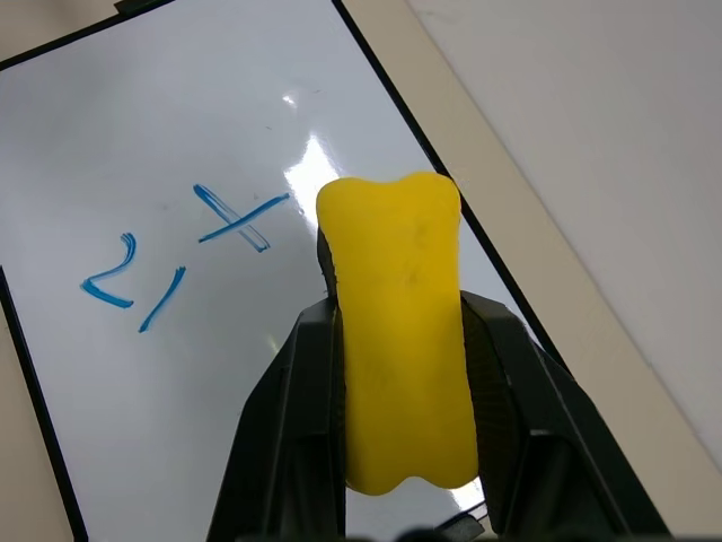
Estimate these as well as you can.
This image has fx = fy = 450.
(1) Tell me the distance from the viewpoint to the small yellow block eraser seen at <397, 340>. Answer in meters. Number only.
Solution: 0.085
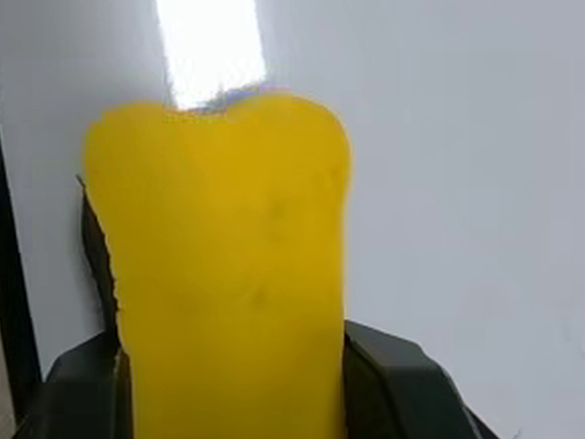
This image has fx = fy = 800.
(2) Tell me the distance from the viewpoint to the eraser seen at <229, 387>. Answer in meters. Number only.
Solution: 0.083
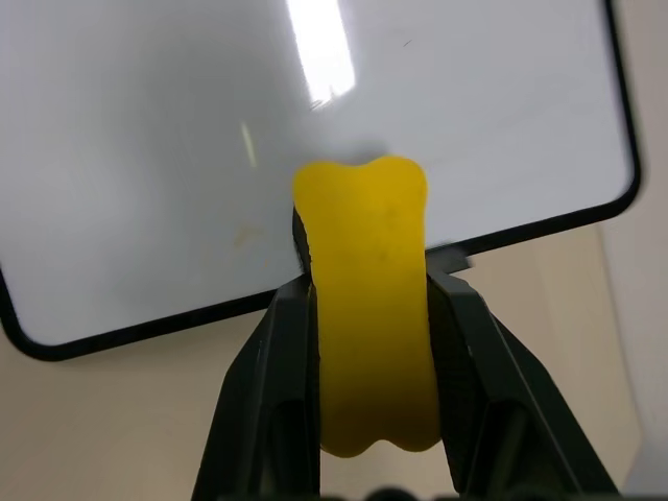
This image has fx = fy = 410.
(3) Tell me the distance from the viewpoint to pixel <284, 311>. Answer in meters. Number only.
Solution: 0.077
